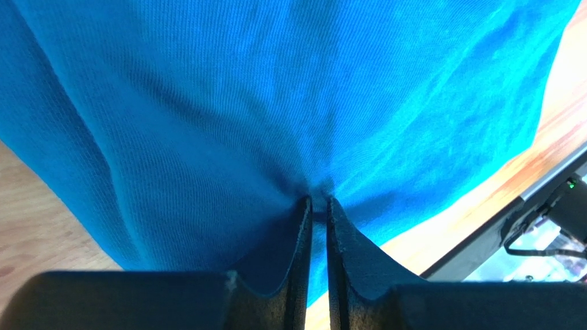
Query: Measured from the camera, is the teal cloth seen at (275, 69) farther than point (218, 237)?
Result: nope
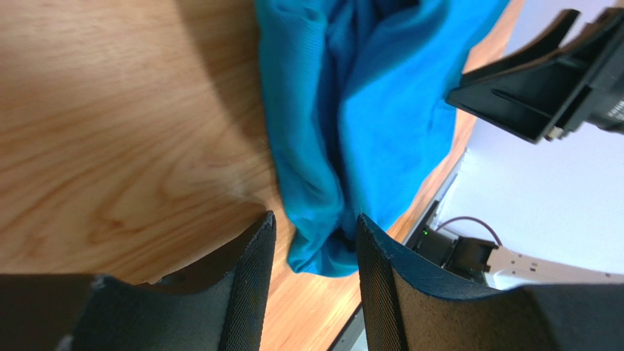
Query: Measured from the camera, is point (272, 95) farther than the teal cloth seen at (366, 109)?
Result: nope
